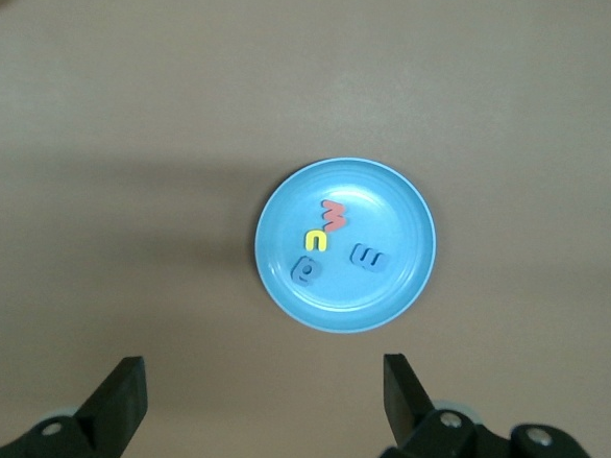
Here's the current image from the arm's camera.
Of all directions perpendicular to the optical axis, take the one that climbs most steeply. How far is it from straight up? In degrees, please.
~79°
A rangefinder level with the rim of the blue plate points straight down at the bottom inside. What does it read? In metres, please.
~0.018 meters
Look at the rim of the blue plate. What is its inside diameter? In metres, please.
~0.187 meters
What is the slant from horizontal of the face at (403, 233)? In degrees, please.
~13°
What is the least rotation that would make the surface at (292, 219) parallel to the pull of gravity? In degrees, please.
~80°
